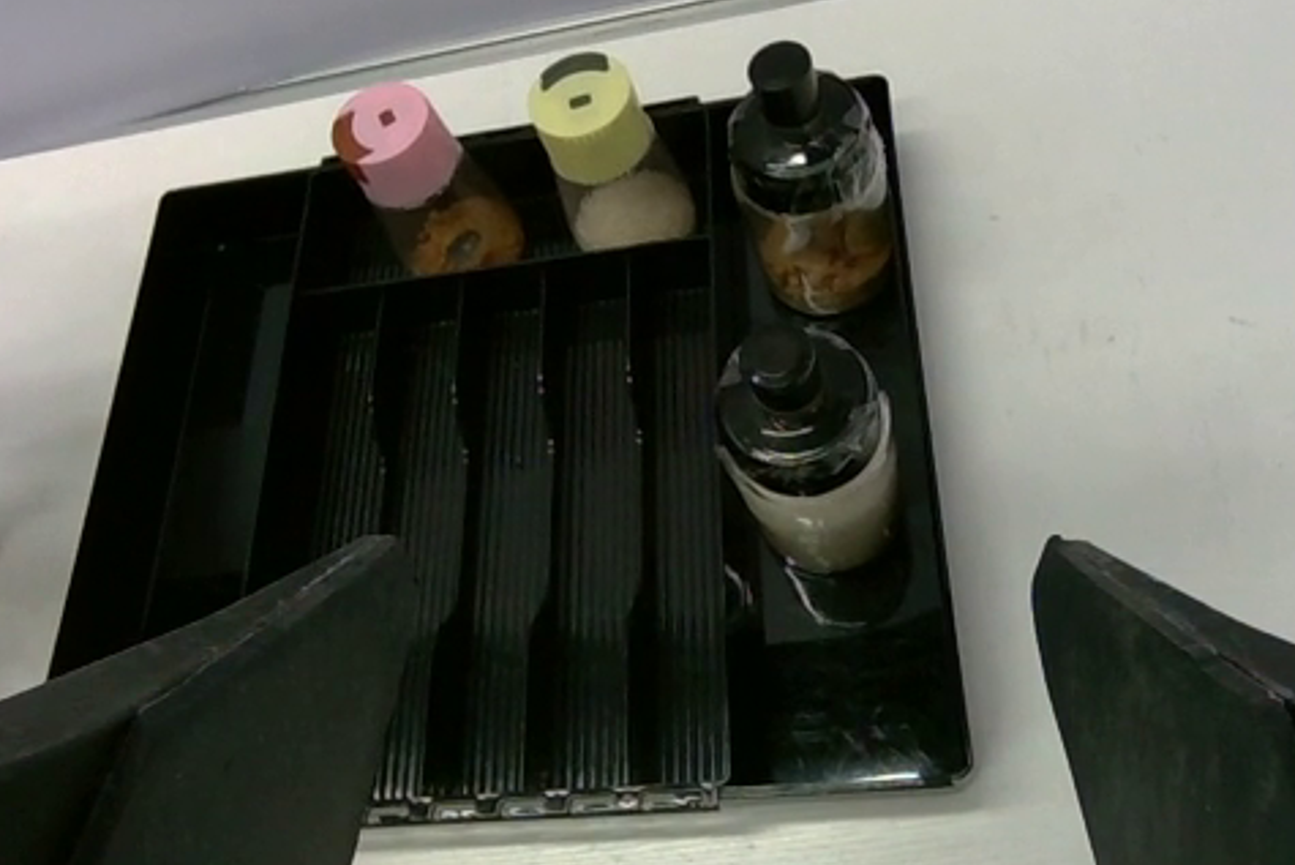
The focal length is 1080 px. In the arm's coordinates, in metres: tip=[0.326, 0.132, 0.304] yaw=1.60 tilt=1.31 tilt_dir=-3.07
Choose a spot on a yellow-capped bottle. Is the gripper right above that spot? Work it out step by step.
Yellow-capped bottle: at (595, 143)
Spot straight below the gripper: (878, 802)
Offset right in the picture: about -0.095 m
Offset up in the picture: about 0.256 m
Picture right, in the arm's axes = (cos(yaw), sin(yaw)) = (cos(1.60), sin(1.60)) = (-0.029, 1.000)
Picture up, in the arm's axes = (-sin(yaw), cos(yaw)) = (-1.000, -0.029)
Move = offset right * picture right + offset up * picture up = -0.095 * (-0.029, 1.000) + 0.256 * (-1.000, -0.029) = (-0.253, -0.102) m
New position = tip + move = (0.326, 0.132) + (-0.253, -0.102) = (0.073, 0.030) m
Distance to move = sqrt((-0.253)^2 + (-0.102)^2) = 0.273 m
Lined up (within 0.02 m)? 0.273 >= 0.02, so no
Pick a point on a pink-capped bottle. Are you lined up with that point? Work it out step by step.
Pink-capped bottle: at (413, 170)
Spot straight below the gripper: (878, 802)
Offset right in the picture: about -0.181 m
Offset up in the picture: about 0.259 m
Picture right, in the arm's axes = (cos(yaw), sin(yaw)) = (cos(1.60), sin(1.60)) = (-0.029, 1.000)
Picture up, in the arm's axes = (-sin(yaw), cos(yaw)) = (-1.000, -0.029)
Move = offset right * picture right + offset up * picture up = -0.181 * (-0.029, 1.000) + 0.259 * (-1.000, -0.029) = (-0.254, -0.189) m
New position = tip + move = (0.326, 0.132) + (-0.254, -0.189) = (0.072, -0.057) m
Distance to move = sqrt((-0.254)^2 + (-0.189)^2) = 0.317 m
Lined up (within 0.02 m)? 0.317 >= 0.02, so no
